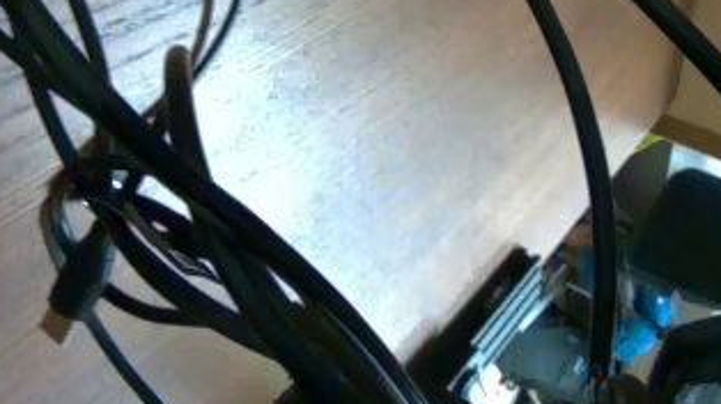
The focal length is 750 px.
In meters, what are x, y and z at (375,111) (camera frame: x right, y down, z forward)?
(0.008, -0.045, 0.372)

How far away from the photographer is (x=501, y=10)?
427mm

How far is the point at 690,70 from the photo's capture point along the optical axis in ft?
2.541

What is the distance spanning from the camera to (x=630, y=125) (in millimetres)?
716

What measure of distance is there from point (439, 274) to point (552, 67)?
0.543 ft

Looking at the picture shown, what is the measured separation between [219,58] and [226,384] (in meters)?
0.163

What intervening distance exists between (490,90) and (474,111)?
0.062 feet

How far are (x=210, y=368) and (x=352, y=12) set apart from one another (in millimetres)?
171

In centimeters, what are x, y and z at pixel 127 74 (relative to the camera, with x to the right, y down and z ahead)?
(-7.5, -4.3, 25.9)

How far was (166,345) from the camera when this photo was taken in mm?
329

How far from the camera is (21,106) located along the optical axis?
0.779 ft

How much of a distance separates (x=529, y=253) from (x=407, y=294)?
0.591ft

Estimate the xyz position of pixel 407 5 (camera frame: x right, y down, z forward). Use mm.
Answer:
(23, -95, 357)

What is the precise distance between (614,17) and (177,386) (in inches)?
16.74

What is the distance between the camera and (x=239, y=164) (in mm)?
317

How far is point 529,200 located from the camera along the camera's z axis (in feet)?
1.899

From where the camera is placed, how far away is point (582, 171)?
2.116ft

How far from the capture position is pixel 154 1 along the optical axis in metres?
0.255
